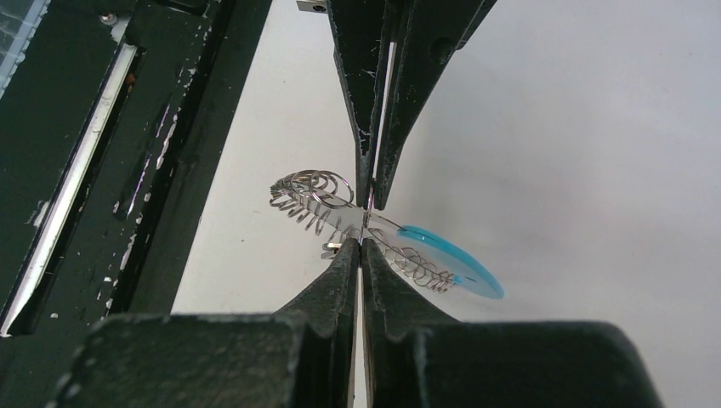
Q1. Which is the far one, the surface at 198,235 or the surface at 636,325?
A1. The surface at 636,325, I'd say.

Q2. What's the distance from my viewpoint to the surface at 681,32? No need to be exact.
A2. 17 inches.

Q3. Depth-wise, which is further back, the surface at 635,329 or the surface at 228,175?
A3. The surface at 635,329 is farther.

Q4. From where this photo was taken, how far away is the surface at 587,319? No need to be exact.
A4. It's roughly 14 inches from the lens.

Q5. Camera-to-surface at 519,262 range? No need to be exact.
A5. 13 inches.

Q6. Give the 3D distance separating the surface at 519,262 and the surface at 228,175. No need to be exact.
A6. Approximately 11 inches.

